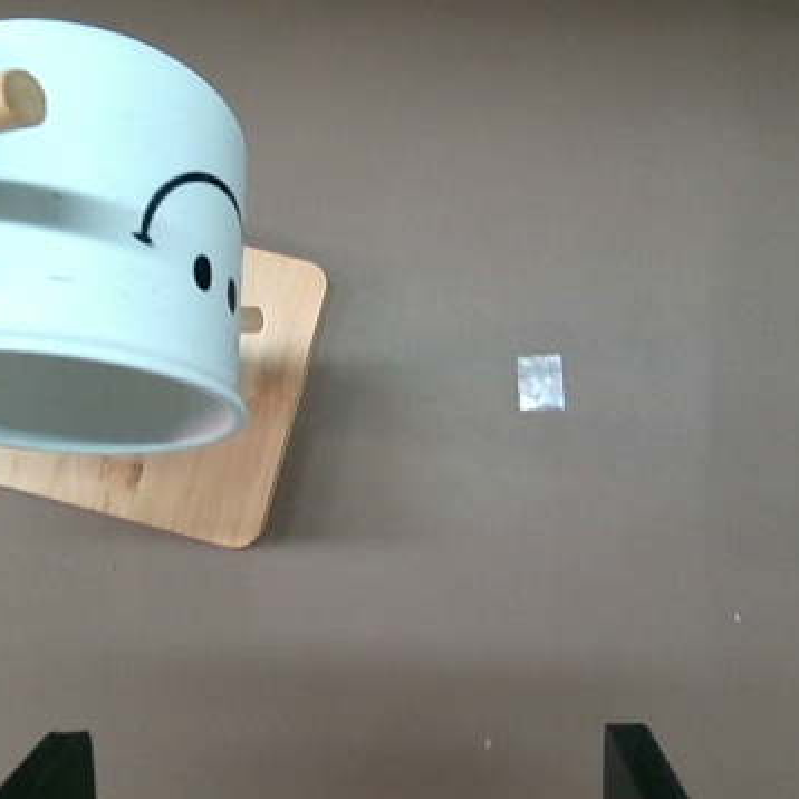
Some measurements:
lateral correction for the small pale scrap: Right.
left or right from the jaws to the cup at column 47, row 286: Left.
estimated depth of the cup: 18.2 cm.
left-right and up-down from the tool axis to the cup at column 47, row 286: Left by 6.6 cm, up by 8.9 cm.
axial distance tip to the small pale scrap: 31.3 cm.
